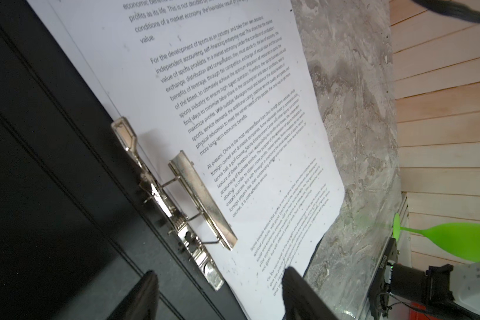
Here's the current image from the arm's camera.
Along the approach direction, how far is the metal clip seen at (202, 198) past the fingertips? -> 3.8 cm
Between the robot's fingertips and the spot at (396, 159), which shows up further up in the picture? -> The spot at (396, 159)
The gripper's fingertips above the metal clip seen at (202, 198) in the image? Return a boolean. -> False
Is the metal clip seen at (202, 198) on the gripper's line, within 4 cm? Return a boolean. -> True
